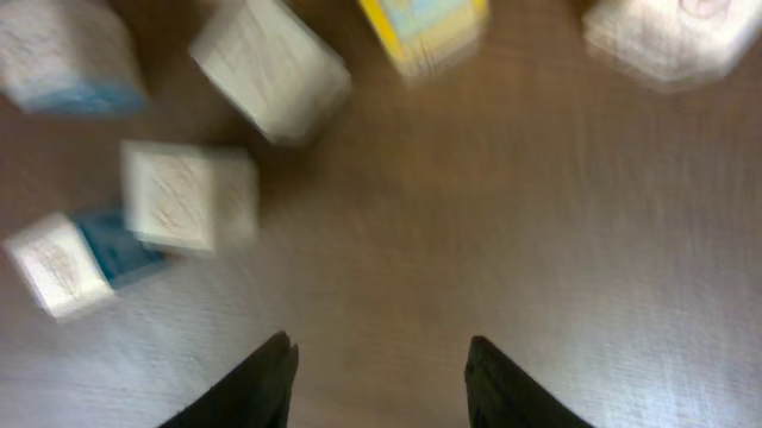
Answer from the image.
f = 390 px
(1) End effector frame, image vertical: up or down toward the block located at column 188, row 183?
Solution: up
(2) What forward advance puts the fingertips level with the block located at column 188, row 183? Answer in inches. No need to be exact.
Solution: 2
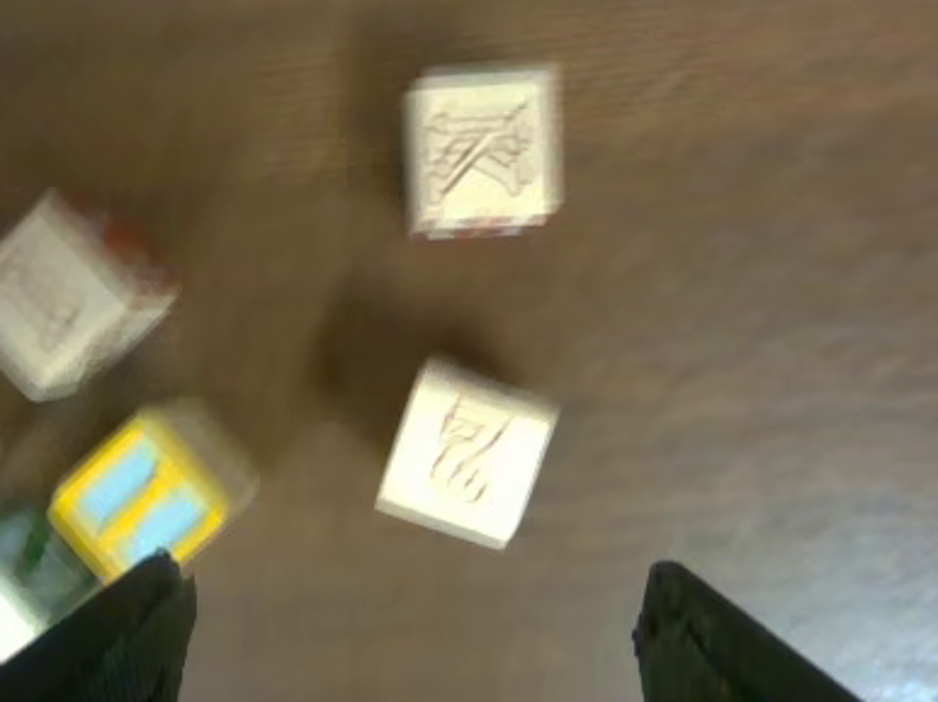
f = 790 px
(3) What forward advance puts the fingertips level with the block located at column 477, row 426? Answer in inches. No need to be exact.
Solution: 3
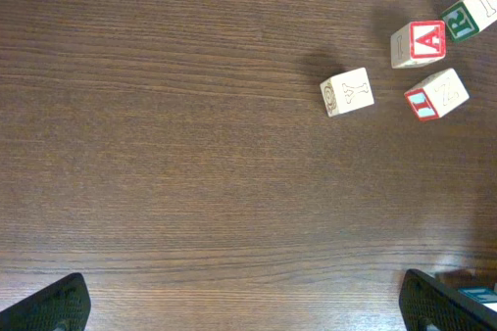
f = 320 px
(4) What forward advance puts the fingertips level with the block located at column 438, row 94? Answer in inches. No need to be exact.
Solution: 8
